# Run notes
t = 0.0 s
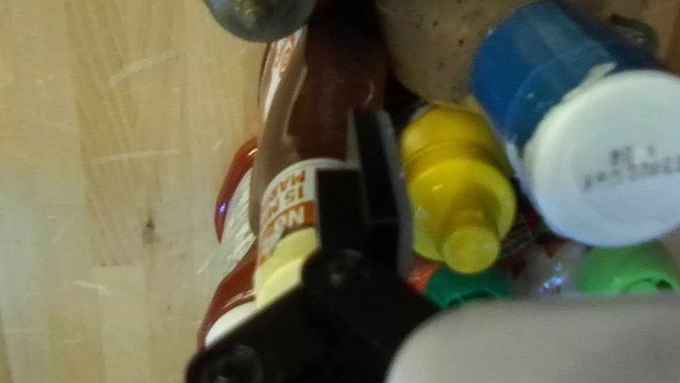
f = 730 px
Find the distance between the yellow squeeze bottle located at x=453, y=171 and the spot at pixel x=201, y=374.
Looks like 5.8 inches.

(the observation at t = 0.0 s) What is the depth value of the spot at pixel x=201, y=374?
I'd say 4.2 inches.

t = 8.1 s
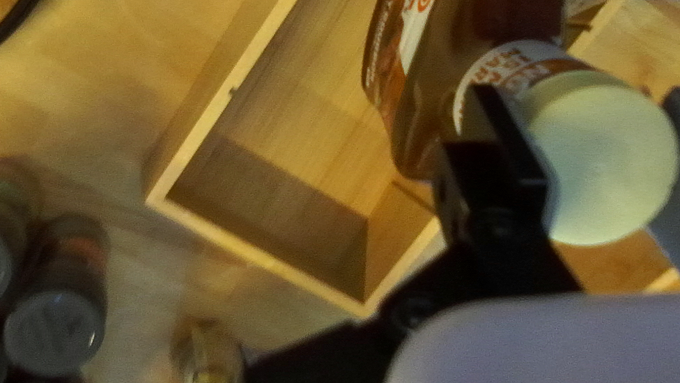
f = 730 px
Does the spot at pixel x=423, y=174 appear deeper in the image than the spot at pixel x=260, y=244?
No

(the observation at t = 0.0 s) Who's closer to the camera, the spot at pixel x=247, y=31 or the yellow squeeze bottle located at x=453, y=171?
That would be the spot at pixel x=247, y=31.

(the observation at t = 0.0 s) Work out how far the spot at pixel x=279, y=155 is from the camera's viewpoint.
The camera is 8.9 inches from the spot at pixel x=279, y=155.

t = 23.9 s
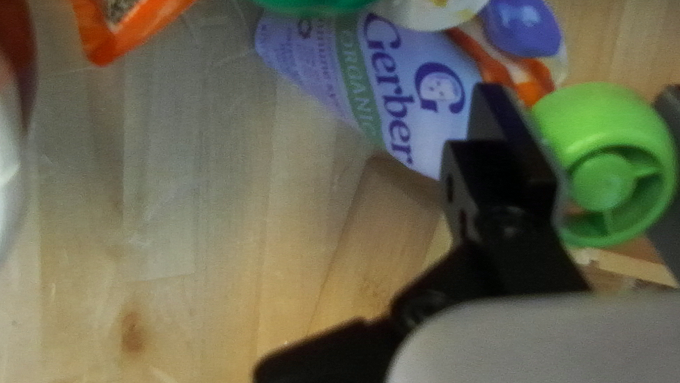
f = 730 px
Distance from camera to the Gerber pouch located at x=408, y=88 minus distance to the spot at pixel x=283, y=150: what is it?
Looks like -3.4 inches.

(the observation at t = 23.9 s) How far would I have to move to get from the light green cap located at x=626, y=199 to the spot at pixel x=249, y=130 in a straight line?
Estimated: 6.0 inches.

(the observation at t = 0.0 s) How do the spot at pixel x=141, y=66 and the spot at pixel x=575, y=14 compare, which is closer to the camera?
The spot at pixel x=575, y=14, it seems.

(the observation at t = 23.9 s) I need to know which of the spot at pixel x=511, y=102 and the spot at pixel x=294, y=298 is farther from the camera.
The spot at pixel x=294, y=298.

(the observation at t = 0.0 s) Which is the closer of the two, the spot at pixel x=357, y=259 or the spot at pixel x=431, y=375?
Going with the spot at pixel x=431, y=375.

